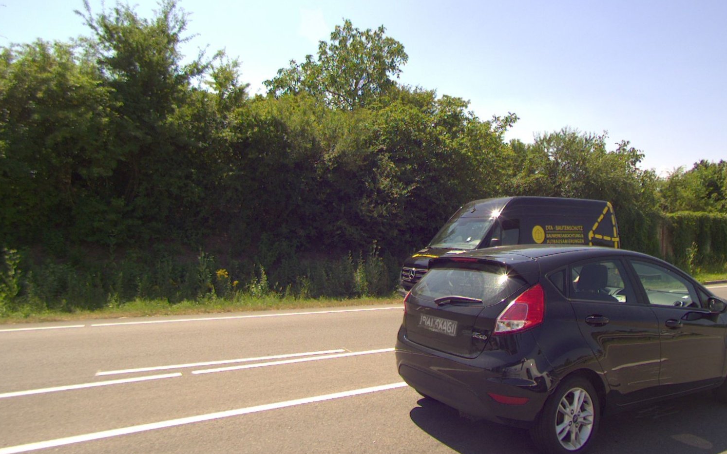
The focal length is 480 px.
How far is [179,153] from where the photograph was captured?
15200mm

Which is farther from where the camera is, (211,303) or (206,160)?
(206,160)

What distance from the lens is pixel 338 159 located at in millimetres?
16145

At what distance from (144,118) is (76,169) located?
7.20ft

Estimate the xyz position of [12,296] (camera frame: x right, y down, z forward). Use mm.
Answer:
(-7542, 1439, 10453)

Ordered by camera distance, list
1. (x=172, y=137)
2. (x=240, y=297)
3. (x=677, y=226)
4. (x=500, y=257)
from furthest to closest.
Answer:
(x=677, y=226), (x=172, y=137), (x=240, y=297), (x=500, y=257)

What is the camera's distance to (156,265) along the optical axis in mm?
13721

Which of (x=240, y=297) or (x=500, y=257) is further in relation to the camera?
(x=240, y=297)

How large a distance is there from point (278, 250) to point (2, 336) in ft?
28.3

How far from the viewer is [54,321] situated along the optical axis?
27.8 ft

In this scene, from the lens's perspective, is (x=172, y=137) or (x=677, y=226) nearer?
(x=172, y=137)

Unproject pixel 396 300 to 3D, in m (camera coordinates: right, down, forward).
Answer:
(0.20, 0.42, 2.82)

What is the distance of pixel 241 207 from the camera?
603 inches

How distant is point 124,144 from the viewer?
13.2 meters

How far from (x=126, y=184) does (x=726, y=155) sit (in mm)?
52914

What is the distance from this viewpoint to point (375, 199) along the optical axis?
17765mm

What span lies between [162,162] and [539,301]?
524 inches

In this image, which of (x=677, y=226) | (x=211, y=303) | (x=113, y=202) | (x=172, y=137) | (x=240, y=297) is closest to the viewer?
(x=211, y=303)

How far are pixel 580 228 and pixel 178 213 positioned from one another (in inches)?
463

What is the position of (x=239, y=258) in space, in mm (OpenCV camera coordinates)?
(-3851, 969, 15058)

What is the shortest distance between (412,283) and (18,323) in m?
8.36

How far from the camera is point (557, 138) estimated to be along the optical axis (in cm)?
2196

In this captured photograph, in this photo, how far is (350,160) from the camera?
15.6 metres
